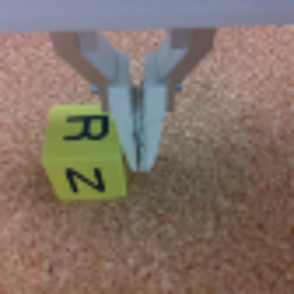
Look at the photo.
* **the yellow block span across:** 4 centimeters.
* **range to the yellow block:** 17 centimeters.
